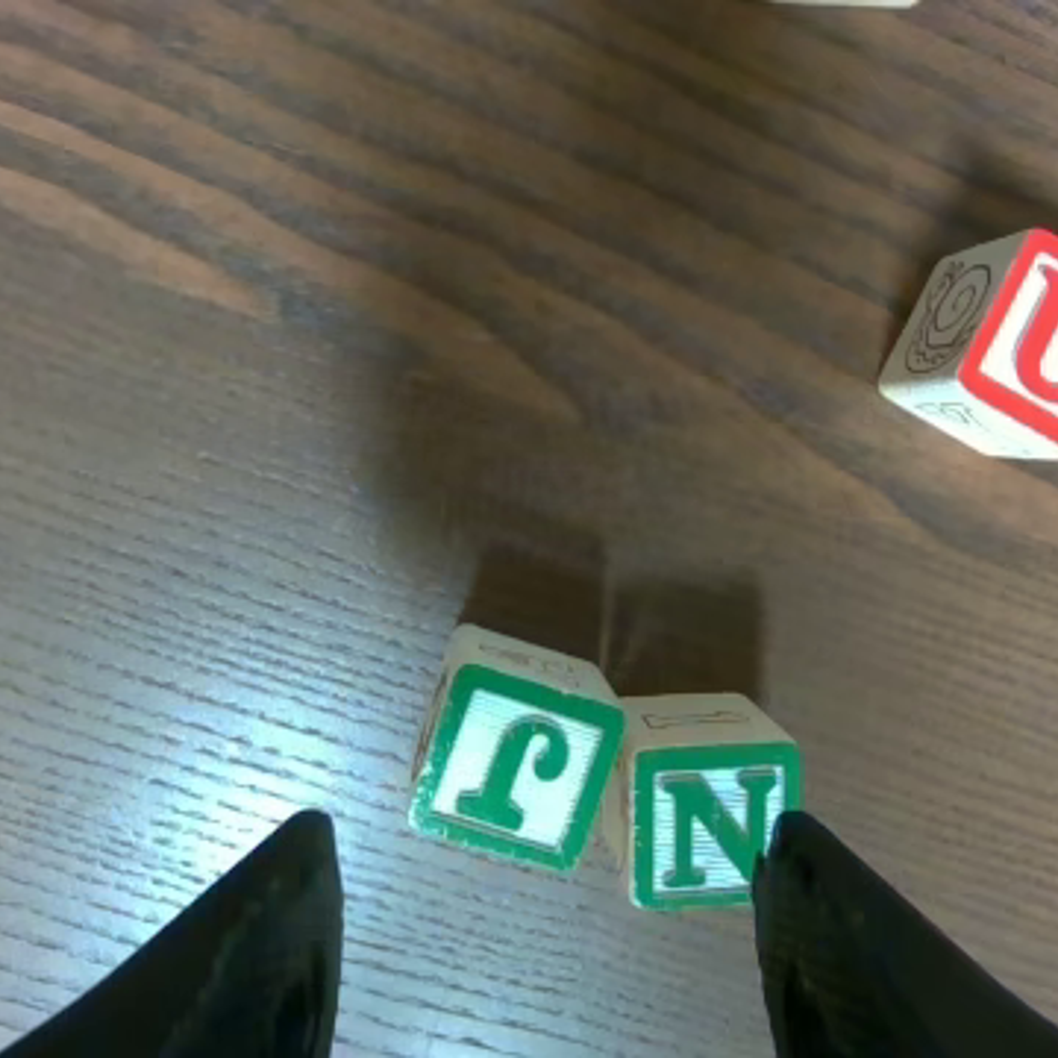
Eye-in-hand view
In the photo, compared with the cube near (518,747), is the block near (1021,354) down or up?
Up

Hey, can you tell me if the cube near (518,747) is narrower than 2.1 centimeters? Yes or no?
No

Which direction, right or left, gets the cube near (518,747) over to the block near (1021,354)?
Right

